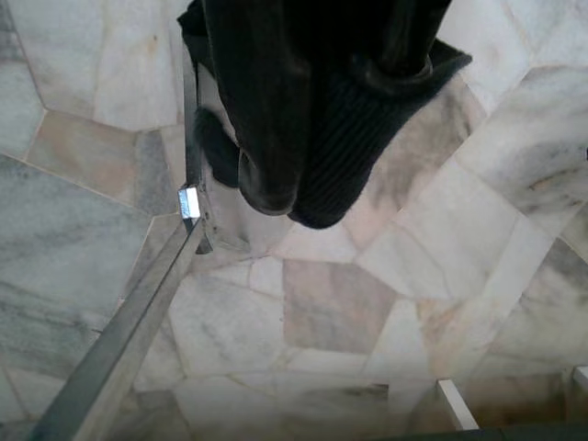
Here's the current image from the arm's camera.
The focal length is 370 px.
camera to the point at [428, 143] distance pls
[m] 0.688 meters
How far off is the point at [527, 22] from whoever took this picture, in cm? 62.5 centimeters
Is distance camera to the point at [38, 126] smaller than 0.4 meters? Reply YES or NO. NO
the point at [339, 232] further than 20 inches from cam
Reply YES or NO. YES
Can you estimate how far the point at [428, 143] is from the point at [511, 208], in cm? 24.1 centimeters
